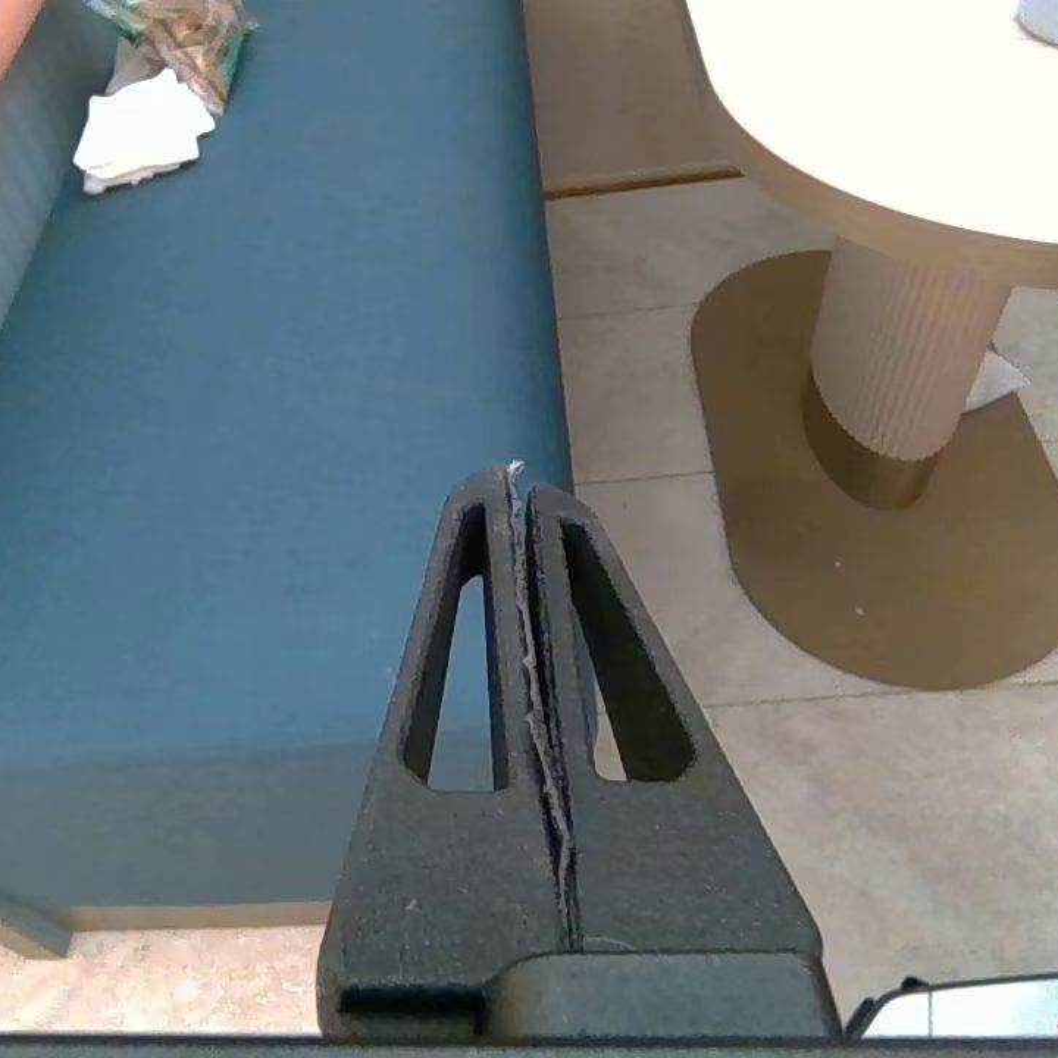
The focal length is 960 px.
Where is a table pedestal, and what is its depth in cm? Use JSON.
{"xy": [901, 369], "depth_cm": 100.3}
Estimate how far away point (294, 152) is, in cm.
97.8
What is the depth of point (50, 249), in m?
0.956
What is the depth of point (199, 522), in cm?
69.6
